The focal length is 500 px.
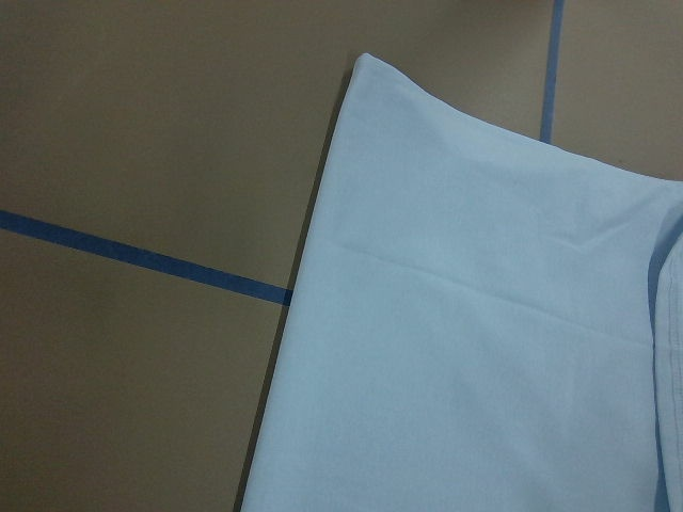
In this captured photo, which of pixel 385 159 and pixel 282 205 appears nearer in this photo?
pixel 282 205

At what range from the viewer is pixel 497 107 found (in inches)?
15.22

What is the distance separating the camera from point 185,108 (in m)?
0.314

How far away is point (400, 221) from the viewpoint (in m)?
0.334

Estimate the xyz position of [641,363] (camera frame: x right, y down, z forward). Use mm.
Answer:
(219, 76, 362)

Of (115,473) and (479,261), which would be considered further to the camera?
(479,261)

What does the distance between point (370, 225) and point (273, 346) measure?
100 mm

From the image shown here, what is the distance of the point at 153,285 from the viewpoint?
0.282 meters

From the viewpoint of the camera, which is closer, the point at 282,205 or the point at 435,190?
the point at 282,205

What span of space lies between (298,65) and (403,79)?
0.256 ft

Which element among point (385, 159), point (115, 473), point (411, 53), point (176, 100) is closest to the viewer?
point (115, 473)

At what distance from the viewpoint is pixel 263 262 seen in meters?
0.303

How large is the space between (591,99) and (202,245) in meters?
0.342

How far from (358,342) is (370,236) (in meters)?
0.070

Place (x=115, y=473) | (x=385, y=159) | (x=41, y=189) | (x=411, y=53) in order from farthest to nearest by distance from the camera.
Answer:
(x=411, y=53) → (x=385, y=159) → (x=41, y=189) → (x=115, y=473)

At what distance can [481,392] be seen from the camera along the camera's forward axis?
32.1 cm

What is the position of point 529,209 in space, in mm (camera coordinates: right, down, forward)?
(139, -37, 368)

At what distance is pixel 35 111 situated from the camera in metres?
0.288

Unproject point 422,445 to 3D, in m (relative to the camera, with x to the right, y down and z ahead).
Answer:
(0.049, 0.113, 0.302)

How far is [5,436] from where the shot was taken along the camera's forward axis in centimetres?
24.6

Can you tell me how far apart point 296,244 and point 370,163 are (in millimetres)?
79

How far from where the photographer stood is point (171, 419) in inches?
10.55

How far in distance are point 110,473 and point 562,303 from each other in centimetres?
30.5
